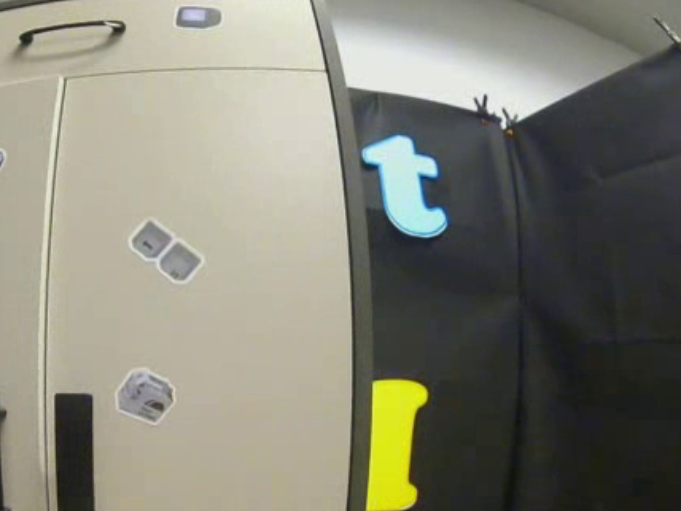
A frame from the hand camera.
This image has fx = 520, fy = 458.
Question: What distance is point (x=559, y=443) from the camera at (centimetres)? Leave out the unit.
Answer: 105.1

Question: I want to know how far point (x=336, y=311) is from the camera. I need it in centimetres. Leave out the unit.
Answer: 41.9

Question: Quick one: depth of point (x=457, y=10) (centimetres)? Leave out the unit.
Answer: 187.5

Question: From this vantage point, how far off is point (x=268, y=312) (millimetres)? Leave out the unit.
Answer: 402

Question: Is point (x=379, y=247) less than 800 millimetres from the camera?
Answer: no

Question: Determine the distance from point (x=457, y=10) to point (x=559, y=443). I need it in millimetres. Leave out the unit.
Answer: 1798

